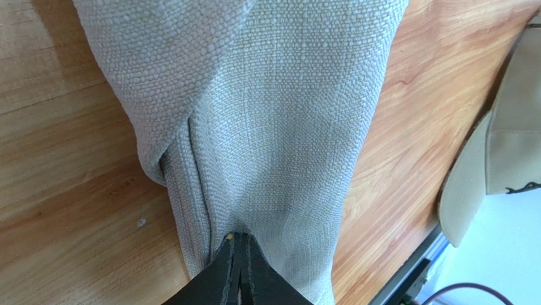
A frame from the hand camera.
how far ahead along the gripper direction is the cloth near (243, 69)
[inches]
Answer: approximately 0.6 inches
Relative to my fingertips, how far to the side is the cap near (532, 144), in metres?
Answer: right: 0.303 metres
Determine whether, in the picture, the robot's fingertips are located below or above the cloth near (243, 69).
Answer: below
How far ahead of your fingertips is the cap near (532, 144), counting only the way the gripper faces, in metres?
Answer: approximately 0.208 metres
